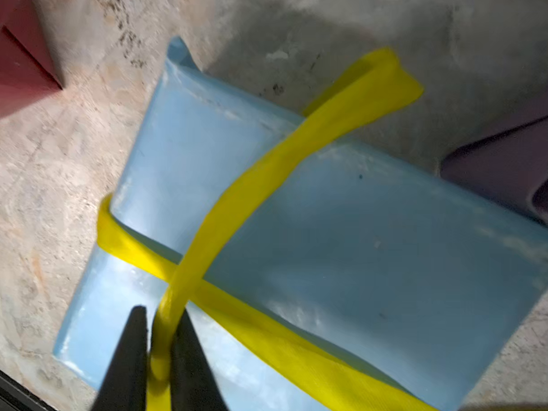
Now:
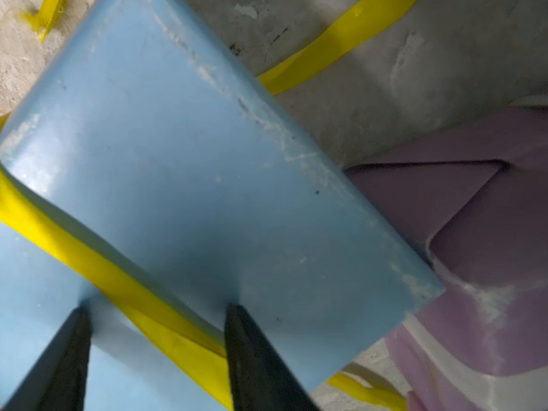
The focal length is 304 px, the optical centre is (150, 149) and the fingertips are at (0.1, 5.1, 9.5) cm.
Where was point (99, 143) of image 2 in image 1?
[173, 185]
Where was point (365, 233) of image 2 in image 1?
[432, 203]
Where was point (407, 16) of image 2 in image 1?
out of view
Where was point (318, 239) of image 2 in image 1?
[382, 220]
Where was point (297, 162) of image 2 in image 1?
[330, 156]
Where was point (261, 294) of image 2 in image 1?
[350, 287]
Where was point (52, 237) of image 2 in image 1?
[155, 262]
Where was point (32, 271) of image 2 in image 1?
[148, 296]
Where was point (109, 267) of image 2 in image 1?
[201, 281]
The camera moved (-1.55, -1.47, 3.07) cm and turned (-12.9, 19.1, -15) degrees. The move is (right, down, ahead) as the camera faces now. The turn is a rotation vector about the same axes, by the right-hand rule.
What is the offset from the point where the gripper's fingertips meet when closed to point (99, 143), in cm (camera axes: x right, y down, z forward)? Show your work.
Match in image 1: (173, 185)
Lens distortion: small, but non-square pixels can throw off triangulation
Depth by eye ≈ 8.0 cm
Right of the camera = (x − centre x) × depth ÷ focal length = (99 − 150) × 8.0 ÷ 304 = -1.3 cm
Down from the camera = (y − centre y) × depth ÷ focal length = (143 − 149) × 8.0 ÷ 304 = -0.2 cm
From the fingertips = (right, down, depth) − fingertips = (-1.3, -0.2, 8.0) − (0.1, 5.1, 9.5) = (-1.4, -5.3, -1.5) cm
Between the fingers? no
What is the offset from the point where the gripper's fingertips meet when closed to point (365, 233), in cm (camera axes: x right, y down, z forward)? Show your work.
Match in image 1: (432, 203)
Lens distortion: small
Corrected for the turn = (432, 203) rotated by (12.9, -19.1, 15) degrees = (270, 175)
Disparity in x = 270 − 365 = -95 px
Pixels from centre = 270 − 150 = 120 px
Depth = (focal length × move right − pixels from centre × move ahead) ÷ disparity = (304 × (-1.55) − 120 × 3.07) ÷ (-95) = (-471.2 − 368.4) ÷ (-95) = -839.6 ÷ (-95) = 8.8 cm
Right of the camera = (x − centre x) × depth ÷ focal length = (365 − 150) × 8.8 ÷ 304 = 6.2 cm
Down from the camera = (y − centre y) × depth ÷ focal length = (233 − 149) × 8.8 ÷ 304 = 2.4 cm
From the fingertips = (right, down, depth) − fingertips = (6.2, 2.4, 8.8) − (0.1, 5.1, 9.5) = (6.1, -2.7, -0.7) cm
Between the fingers? no
